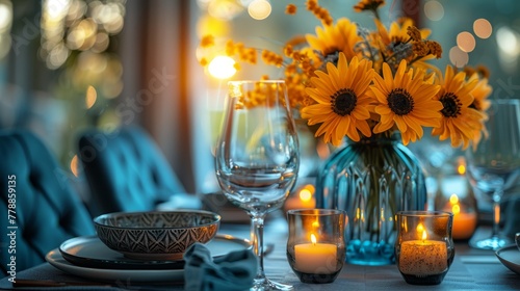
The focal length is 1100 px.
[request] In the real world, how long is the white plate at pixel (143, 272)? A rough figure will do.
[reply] Around 24 centimeters, longest side.
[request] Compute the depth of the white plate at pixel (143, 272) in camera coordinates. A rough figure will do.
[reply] Approximately 135 centimeters.
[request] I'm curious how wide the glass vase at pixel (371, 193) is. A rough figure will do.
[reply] Looks like 16 centimeters.
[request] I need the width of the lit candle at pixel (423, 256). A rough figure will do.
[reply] That'd be about 6 centimeters.
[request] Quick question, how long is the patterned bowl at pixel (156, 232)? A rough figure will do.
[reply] It measures roughly 15 centimeters.
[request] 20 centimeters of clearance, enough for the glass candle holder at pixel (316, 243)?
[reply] Yes.
